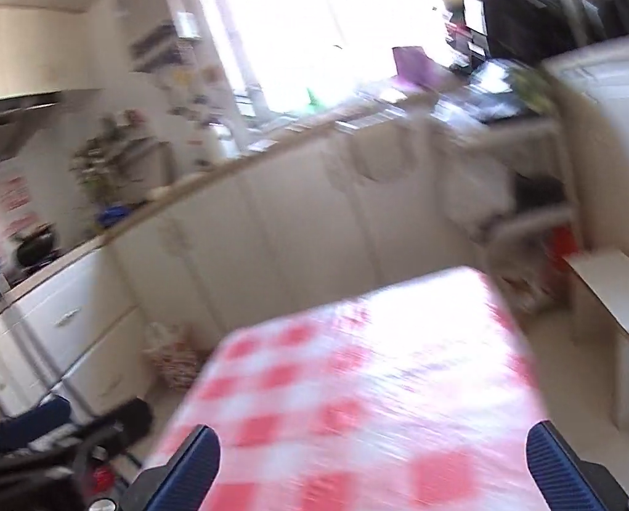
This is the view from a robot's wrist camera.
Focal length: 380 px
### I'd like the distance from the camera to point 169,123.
1895 mm.

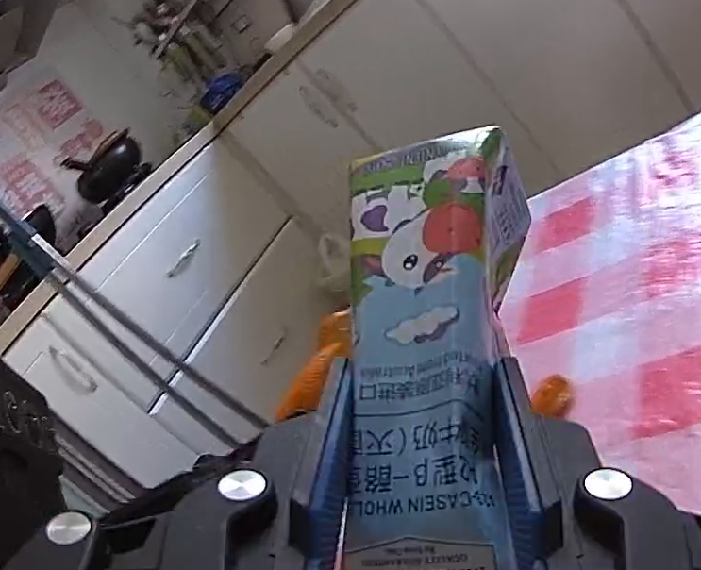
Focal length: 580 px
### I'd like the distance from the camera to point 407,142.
1438 mm.

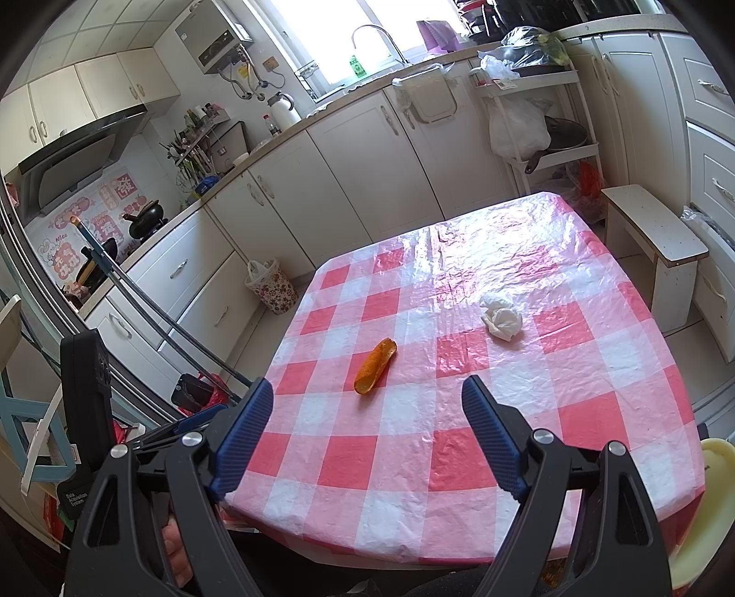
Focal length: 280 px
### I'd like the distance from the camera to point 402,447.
228 mm.

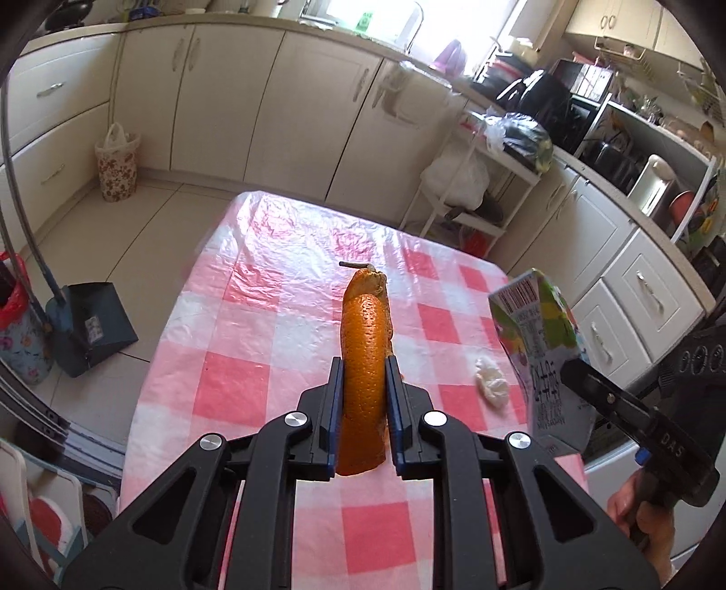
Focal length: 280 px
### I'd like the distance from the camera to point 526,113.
856 mm.

